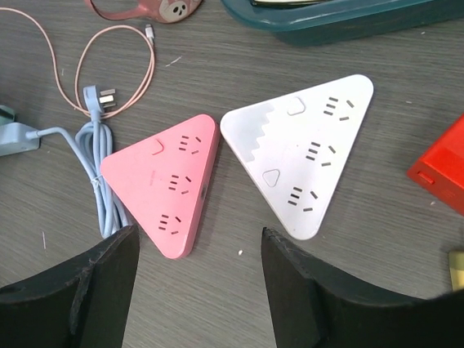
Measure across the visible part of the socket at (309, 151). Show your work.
Physical size ≈ 10.5 cm
Endpoints: (292, 93), (326, 209)
Size in pixels = √((326 − 292)² + (209 − 93)²) = 121 px
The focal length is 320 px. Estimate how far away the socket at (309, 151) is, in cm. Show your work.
Distance from the camera = focal length × physical size ÷ size in pixels = 320 × 10.5 ÷ 121 = 27.8 cm
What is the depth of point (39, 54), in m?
0.488
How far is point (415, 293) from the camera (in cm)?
26.1
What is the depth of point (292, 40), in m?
0.318
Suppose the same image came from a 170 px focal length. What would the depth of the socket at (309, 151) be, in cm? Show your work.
Distance from the camera = focal length × physical size ÷ size in pixels = 170 × 10.5 ÷ 121 = 14.8 cm
